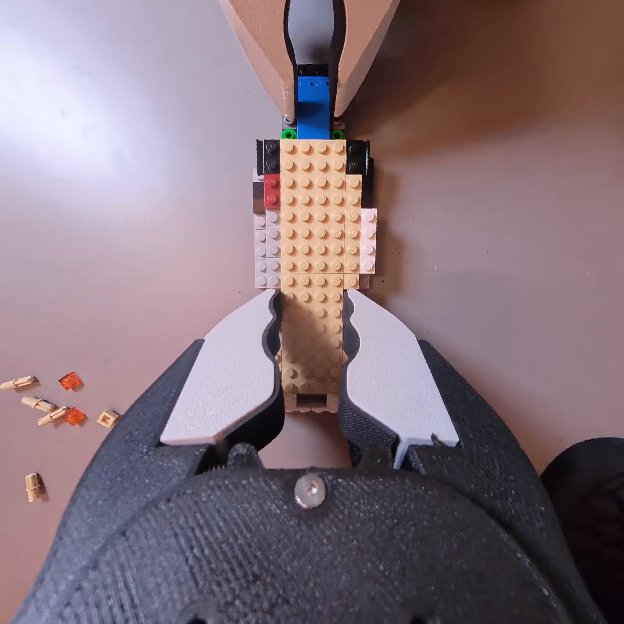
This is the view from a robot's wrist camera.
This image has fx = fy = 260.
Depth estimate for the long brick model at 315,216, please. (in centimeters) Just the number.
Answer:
13.1
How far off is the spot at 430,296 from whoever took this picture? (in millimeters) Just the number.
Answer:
155
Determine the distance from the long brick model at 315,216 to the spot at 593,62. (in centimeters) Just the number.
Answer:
17.2
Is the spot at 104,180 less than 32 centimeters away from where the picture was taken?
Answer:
Yes.
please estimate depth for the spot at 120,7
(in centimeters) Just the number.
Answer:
13.8
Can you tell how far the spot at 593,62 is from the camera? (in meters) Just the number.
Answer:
0.140
